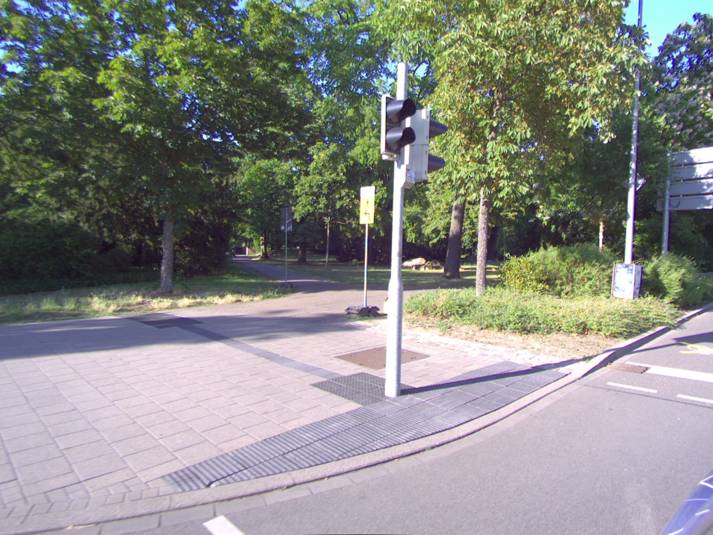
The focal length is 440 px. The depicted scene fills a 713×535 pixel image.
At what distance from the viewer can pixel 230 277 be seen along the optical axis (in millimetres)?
20198

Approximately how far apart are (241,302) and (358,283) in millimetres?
6891

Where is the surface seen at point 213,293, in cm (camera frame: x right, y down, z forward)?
(-449, 79, 1396)

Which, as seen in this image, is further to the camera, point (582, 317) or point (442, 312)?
point (442, 312)

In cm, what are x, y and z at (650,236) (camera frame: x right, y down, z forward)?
(1409, -144, 2106)

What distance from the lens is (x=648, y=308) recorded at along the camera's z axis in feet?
32.1

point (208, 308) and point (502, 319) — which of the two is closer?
point (502, 319)

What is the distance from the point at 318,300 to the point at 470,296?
4248 millimetres

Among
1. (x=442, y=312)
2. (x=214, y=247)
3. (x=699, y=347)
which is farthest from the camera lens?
(x=214, y=247)

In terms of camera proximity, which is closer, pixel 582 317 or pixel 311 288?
pixel 582 317

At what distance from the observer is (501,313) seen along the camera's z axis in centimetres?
849

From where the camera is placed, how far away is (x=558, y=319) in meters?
8.13

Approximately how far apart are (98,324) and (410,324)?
240 inches

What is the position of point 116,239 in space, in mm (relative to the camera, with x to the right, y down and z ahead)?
(-9821, -1114, 18194)

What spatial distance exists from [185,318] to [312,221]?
103 feet

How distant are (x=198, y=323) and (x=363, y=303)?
16.3 feet

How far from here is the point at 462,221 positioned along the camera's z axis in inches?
862

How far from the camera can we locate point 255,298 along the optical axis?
13.7 metres

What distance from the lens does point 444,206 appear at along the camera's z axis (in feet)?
107

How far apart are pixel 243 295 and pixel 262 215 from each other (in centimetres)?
2826

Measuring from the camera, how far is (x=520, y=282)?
12437mm

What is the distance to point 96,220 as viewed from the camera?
17.7 metres

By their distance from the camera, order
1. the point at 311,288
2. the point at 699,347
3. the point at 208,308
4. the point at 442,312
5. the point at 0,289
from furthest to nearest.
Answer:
the point at 311,288 > the point at 0,289 > the point at 208,308 > the point at 442,312 > the point at 699,347
